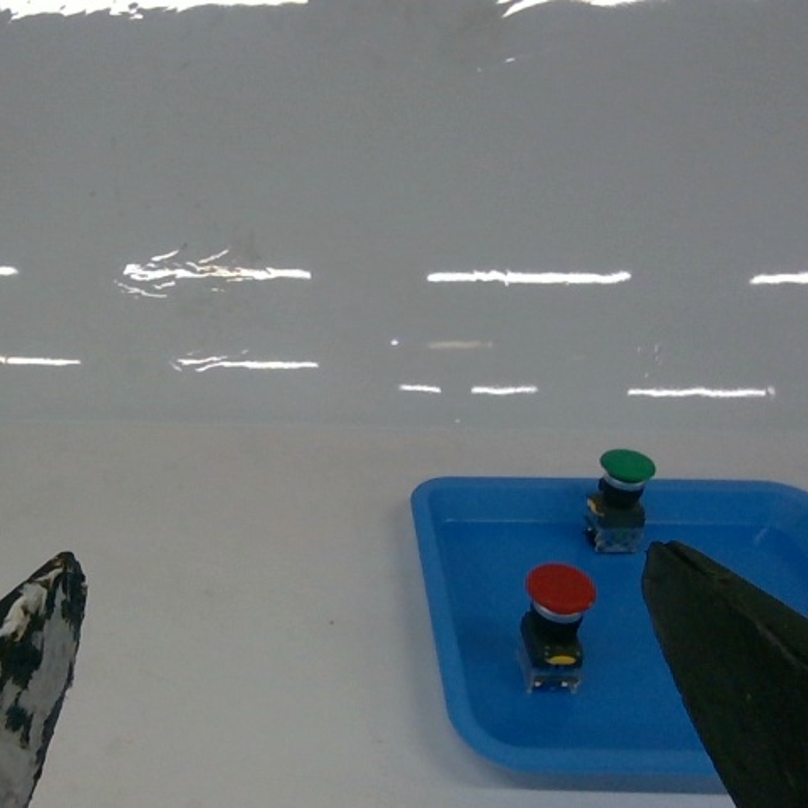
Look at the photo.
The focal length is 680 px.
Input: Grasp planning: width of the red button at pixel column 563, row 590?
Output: 37 mm.
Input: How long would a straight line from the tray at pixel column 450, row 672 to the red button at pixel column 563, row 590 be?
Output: 81 mm.
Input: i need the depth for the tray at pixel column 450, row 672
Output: 393 mm.
